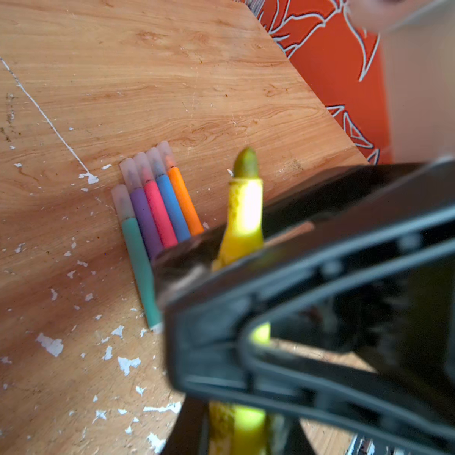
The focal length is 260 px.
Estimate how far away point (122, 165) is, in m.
0.267
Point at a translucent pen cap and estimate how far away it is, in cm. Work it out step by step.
Location: (120, 195)
Endpoints: (117, 185), (127, 219)
Size in pixels = sqrt((127 - 117)^2 + (219 - 185)^2) = 35 px
Physical size ≈ 3.5 cm
Distance from the camera = focal length * physical size / size in pixels = 260 * 3.5 / 35 = 26.0 cm
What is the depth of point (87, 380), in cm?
18.3
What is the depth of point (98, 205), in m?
0.244
